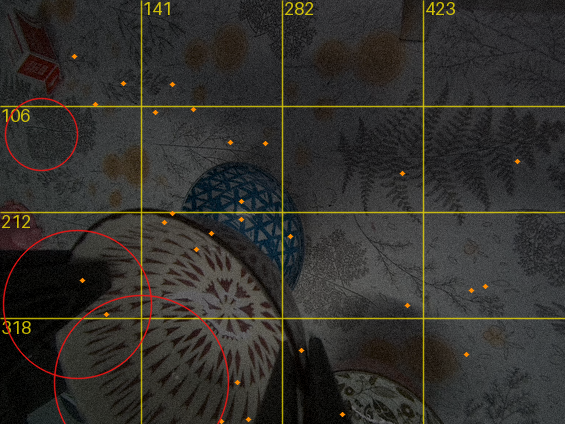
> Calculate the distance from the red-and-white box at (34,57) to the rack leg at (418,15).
~443 mm
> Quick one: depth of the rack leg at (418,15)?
~170 mm
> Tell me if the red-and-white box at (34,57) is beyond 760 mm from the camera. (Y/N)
N
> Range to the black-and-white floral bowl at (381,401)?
~194 mm
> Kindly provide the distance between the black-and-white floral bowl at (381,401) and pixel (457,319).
~88 mm
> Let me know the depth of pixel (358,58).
~205 mm
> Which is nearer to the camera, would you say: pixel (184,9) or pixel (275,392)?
pixel (275,392)
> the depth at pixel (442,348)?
~197 mm
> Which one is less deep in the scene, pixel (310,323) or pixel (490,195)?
pixel (490,195)
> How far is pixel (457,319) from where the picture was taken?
~191 mm
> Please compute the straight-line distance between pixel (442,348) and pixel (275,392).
~197 mm
